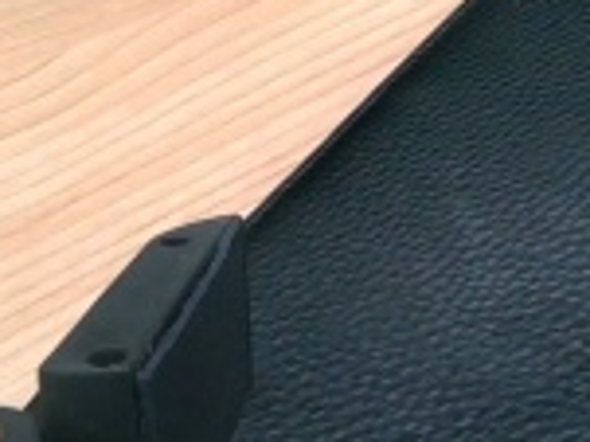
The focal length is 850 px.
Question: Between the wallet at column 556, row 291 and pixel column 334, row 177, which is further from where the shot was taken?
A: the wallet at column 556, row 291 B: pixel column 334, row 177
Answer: B

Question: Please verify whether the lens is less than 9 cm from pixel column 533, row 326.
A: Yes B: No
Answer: B

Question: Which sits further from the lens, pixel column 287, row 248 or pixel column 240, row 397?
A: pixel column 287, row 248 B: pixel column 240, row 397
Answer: A

